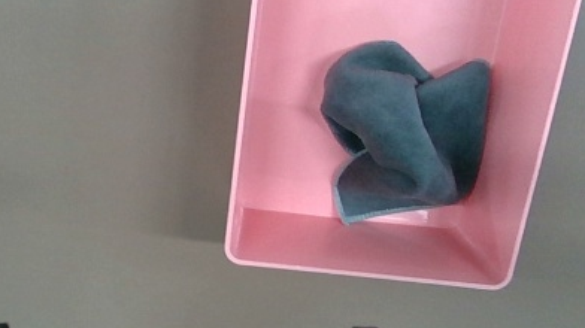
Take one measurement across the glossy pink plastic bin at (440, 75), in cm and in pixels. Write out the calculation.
Real size ≈ 26.0 cm
Edge pixels: (246, 53), (559, 89)
Size in the image = √((559 − 246)² + (89 − 53)²) = 315 px
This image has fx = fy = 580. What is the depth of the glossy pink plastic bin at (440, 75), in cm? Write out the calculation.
Distance from the camera = focal length × real size / size in the image = 580 × 26.0 / 315 = 47.9 cm
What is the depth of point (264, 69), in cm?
54.4
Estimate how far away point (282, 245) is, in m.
0.514
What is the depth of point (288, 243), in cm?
51.8
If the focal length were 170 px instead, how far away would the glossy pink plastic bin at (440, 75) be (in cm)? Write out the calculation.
Distance from the camera = focal length × real size / size in the image = 170 × 26.0 / 315 = 14.0 cm
